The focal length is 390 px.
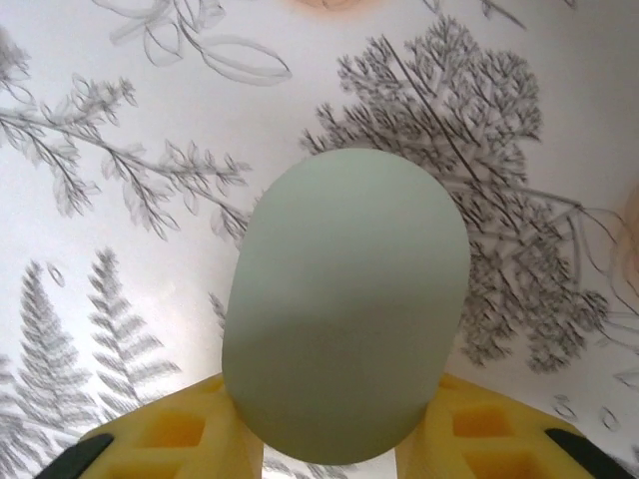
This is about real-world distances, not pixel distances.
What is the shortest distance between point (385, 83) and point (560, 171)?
1.71 inches

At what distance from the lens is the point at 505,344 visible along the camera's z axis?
9.2 centimetres

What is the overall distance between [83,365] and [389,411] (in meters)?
0.08

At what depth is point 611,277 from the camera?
0.290 feet

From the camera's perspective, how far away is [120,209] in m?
0.09

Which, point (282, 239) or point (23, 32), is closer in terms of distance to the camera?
point (282, 239)

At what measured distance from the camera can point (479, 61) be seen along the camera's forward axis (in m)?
0.08

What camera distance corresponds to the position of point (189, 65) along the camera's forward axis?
0.289 feet

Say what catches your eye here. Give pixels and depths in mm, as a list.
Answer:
- case (344, 308): 66 mm

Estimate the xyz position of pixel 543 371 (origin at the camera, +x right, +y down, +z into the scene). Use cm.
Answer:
(5.3, 3.2, 9.2)

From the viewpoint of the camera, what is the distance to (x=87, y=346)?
10.0cm

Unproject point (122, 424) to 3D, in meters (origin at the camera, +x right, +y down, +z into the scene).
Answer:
(-0.034, 0.032, 0.066)

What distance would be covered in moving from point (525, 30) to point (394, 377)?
0.252ft

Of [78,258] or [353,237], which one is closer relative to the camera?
[353,237]

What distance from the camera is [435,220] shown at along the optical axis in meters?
0.07

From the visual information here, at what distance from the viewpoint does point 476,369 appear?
93mm

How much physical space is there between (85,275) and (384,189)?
0.08 meters
